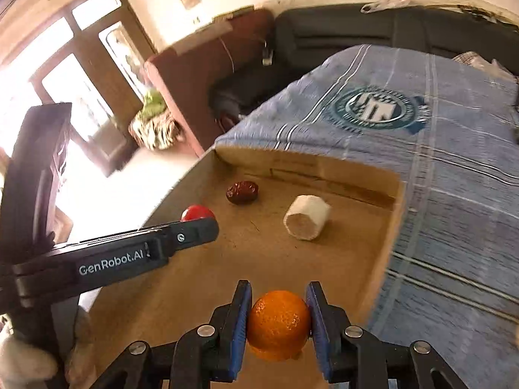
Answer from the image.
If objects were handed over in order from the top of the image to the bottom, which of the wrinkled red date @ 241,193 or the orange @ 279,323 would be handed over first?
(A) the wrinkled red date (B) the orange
(A)
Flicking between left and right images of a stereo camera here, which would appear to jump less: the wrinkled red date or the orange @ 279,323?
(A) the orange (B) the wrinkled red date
(B)
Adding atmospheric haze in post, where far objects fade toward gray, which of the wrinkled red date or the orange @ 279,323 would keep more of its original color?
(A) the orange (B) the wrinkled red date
(A)
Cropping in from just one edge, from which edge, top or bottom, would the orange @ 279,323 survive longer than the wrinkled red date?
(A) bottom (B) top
(B)
